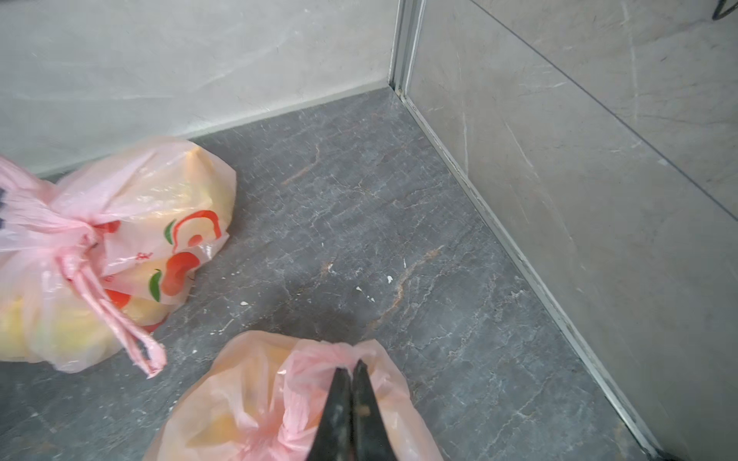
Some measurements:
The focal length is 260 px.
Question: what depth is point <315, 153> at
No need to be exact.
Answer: About 48 centimeters.

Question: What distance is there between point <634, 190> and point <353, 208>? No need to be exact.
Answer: 34 centimeters

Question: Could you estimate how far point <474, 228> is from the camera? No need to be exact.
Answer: Approximately 42 centimeters.

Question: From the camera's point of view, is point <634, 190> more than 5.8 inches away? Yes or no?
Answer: yes

